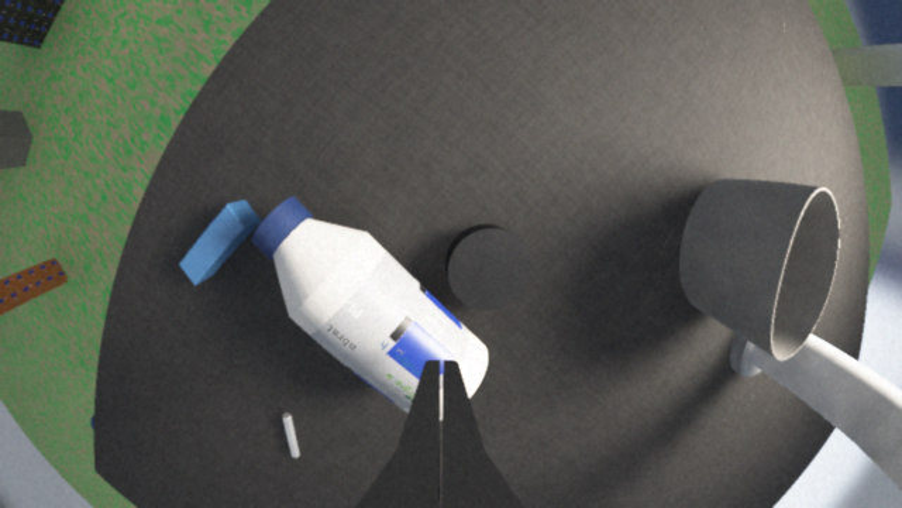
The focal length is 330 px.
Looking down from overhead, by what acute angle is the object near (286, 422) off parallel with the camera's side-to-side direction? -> around 84°
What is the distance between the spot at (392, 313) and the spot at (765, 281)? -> around 0.20m
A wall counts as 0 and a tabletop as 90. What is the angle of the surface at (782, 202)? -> around 1°
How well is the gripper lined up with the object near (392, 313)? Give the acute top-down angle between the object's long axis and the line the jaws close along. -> around 47°
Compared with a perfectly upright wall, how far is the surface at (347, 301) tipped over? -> around 73°
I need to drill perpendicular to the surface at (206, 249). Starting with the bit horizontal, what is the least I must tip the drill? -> around 90°
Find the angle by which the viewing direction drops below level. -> around 75°
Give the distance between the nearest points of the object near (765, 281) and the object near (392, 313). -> around 0.16m
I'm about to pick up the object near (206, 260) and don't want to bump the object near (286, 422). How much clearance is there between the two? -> around 0.11m
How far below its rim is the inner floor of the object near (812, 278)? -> around 0.09m
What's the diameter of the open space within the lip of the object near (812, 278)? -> around 0.11m
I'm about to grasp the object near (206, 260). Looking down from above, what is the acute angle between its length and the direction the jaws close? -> around 38°
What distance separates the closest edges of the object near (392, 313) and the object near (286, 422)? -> around 0.09m
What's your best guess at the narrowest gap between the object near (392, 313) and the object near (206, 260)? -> around 0.01m
